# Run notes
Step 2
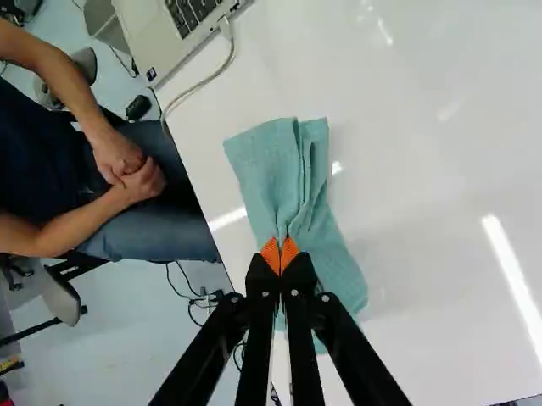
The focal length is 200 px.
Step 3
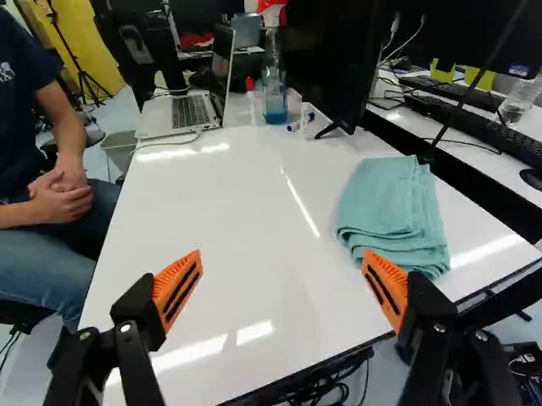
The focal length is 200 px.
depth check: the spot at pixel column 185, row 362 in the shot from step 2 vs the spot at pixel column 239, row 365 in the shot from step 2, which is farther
The spot at pixel column 239, row 365 in the shot from step 2.
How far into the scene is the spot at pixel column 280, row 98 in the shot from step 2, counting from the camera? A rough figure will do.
28 cm.
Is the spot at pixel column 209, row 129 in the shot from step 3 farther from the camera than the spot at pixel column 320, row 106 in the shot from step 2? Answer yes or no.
Yes.
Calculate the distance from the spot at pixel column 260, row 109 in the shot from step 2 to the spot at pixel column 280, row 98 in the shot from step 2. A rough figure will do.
3 cm.
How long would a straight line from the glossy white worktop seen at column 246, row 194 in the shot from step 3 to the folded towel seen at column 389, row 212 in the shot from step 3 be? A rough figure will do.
24 cm.
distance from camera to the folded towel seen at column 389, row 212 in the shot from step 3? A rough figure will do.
29 cm.
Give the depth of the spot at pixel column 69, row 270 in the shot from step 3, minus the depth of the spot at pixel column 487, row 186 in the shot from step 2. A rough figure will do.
28 cm.
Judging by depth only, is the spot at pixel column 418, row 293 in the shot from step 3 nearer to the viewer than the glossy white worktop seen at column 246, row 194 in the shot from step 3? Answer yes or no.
Yes.
